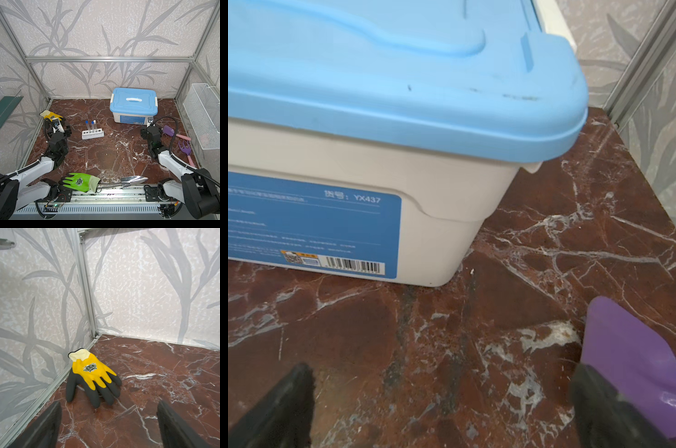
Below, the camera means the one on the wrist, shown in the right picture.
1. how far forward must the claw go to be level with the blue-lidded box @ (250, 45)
Approximately 2.6 inches.
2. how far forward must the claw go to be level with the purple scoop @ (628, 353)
Approximately 3.8 inches.
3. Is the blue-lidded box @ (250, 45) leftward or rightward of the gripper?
Left.
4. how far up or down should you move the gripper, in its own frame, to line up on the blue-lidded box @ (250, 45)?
3.3 inches up.
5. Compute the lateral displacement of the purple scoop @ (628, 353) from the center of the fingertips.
5.8 inches to the right.
